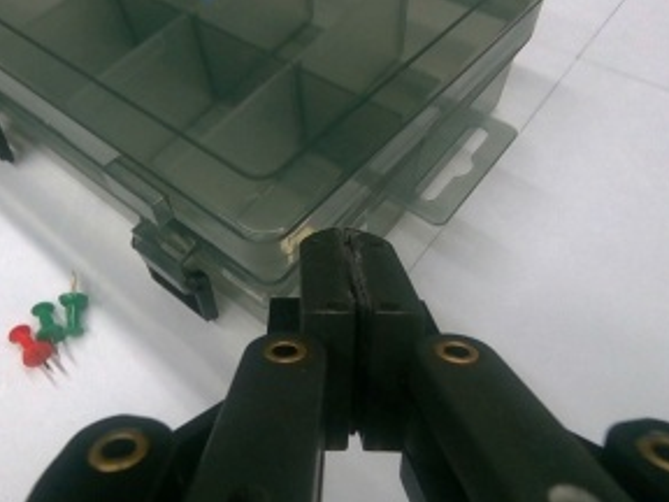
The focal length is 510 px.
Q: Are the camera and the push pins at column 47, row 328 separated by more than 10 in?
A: No
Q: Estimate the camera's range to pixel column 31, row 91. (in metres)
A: The depth is 0.138 m.
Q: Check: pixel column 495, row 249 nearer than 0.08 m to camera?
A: No
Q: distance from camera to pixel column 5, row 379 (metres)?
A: 0.152 m, roughly.
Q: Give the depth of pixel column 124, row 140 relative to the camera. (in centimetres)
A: Maybe 12.6 cm.
